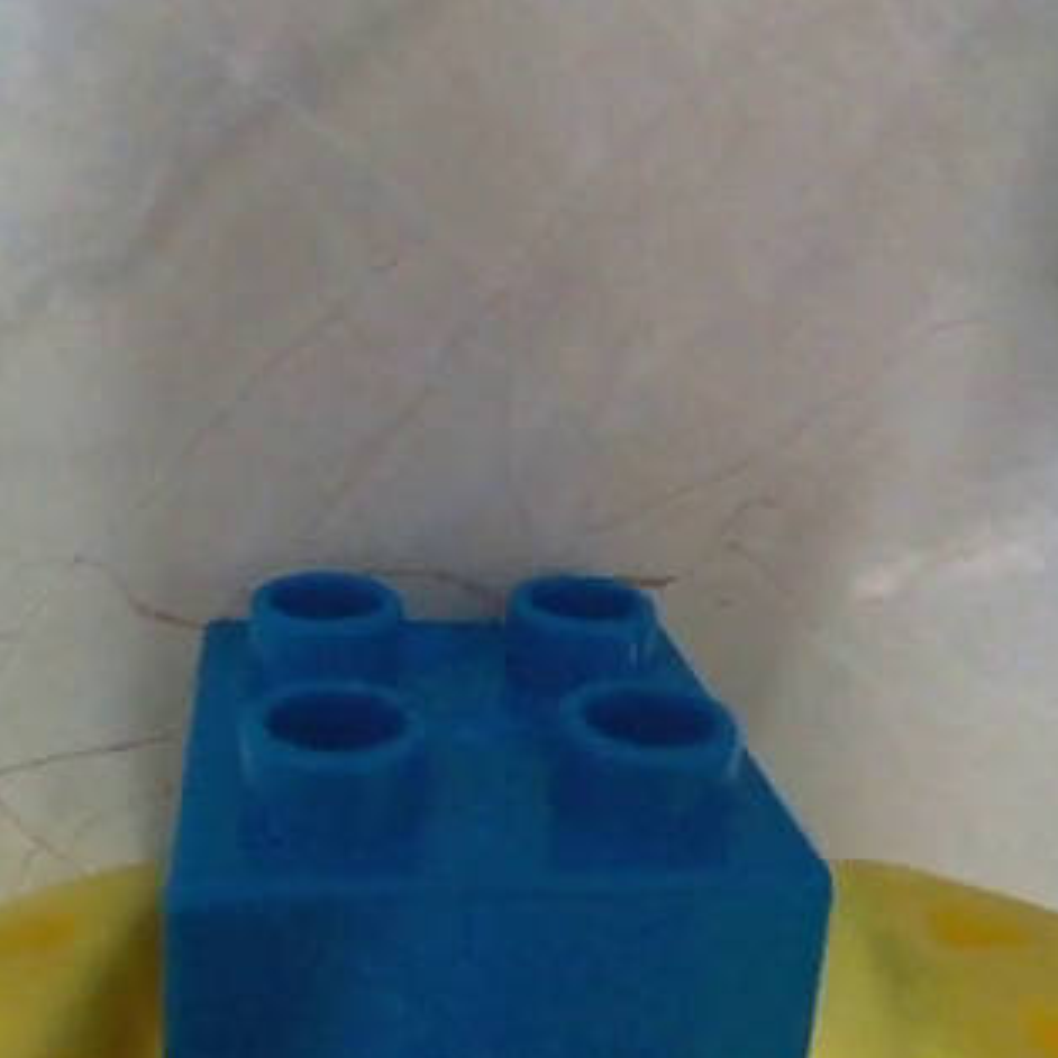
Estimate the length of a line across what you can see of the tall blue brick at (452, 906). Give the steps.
Physical span ≈ 3.4 cm
Endpoints: (166, 906), (827, 906)
Span in pixels = 827 − 166 = 661 px
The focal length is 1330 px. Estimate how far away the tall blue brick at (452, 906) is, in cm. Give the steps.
Depth = focal length × physical span ÷ span in pixels = 1330 × 3.4 ÷ 661 = 6.8 cm
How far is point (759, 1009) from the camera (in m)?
0.07
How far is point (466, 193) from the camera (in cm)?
8.3
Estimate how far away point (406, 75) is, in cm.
8.1
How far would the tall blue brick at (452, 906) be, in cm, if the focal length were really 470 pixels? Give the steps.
Depth = focal length × physical span ÷ span in pixels = 470 × 3.4 ÷ 661 = 2.4 cm
